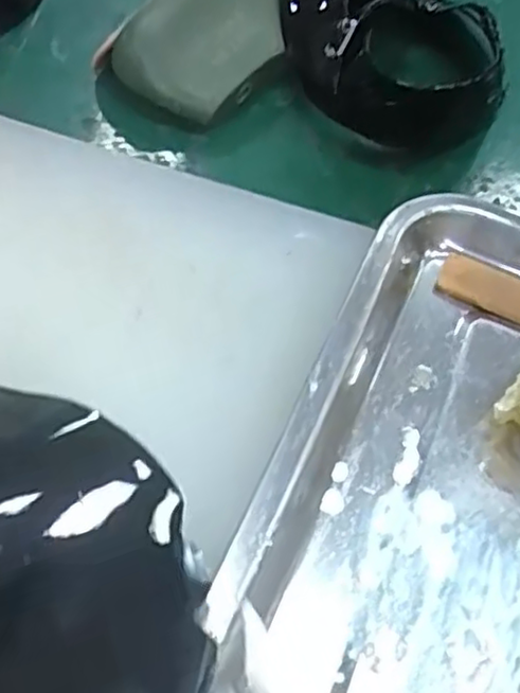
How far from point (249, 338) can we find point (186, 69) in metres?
0.202

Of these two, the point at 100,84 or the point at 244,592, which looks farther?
the point at 100,84

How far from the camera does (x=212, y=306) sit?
13.27 inches

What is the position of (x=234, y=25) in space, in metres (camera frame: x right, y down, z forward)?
(-0.017, -0.204, 0.453)

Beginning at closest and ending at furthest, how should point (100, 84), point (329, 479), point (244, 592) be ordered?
point (244, 592), point (329, 479), point (100, 84)

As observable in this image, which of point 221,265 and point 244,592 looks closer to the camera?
point 244,592

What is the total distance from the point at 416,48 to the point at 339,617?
0.313 metres

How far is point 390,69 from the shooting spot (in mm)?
419

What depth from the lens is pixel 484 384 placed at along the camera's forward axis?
325 mm

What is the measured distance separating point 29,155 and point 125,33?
11.7 centimetres

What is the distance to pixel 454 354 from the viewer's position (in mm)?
331

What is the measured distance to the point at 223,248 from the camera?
35.5 centimetres

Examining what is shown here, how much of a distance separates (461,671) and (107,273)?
0.220 meters

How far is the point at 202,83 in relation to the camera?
442 mm

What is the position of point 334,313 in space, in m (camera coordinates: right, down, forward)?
(0.032, -0.015, 0.320)

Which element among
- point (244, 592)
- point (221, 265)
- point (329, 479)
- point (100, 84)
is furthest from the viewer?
point (100, 84)

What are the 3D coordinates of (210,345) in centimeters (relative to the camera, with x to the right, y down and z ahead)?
(-2.2, -0.1, 32.6)

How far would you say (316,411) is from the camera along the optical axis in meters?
0.293

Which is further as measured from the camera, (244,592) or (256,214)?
(256,214)

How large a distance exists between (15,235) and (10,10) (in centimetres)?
24.9

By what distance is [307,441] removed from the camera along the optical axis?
0.942ft

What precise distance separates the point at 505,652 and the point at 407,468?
0.072m

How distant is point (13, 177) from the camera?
1.223 feet
